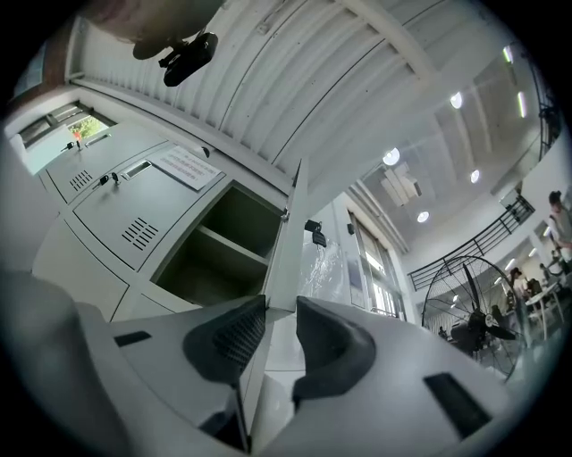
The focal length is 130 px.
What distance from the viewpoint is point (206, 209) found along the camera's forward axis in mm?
363

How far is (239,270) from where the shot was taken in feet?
1.566

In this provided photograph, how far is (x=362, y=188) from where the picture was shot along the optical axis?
3461mm

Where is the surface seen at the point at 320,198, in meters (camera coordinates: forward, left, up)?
(1.396, -0.396, 0.355)

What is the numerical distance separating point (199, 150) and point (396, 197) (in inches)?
204.90

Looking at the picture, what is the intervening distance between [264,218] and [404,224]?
5.889 meters

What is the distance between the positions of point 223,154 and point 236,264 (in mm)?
1304

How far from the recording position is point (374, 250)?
150.23 inches

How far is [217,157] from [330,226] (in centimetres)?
158.3

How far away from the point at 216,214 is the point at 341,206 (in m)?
2.515

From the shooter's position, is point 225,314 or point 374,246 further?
point 374,246

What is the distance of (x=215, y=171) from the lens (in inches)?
17.32

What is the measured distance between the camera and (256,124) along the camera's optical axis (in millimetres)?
1154

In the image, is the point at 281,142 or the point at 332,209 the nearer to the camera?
the point at 281,142

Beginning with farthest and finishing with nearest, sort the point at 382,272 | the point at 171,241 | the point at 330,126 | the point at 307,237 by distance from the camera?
the point at 382,272
the point at 330,126
the point at 307,237
the point at 171,241

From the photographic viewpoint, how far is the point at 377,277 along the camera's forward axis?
9.010 ft

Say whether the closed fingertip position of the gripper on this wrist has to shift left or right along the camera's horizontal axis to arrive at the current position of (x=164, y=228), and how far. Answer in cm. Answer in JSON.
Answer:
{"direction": "left", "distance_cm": 27.1}

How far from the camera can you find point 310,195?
1394 millimetres

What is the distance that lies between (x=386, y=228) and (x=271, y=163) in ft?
15.411

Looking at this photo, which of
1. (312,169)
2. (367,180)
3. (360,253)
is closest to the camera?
(312,169)

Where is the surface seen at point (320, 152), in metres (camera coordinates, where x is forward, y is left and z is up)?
(1.268, -0.387, 0.835)

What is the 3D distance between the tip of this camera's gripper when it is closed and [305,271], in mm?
475

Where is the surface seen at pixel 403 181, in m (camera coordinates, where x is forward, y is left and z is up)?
(3.239, -3.743, 1.563)

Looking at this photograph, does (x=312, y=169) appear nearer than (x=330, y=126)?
No

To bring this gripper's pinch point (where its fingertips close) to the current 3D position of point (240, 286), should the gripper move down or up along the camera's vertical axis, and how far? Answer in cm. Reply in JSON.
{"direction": "down", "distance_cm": 19.1}

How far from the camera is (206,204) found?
0.355 metres

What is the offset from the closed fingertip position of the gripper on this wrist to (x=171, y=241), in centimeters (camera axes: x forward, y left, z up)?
(14.7, 24.8, 3.1)
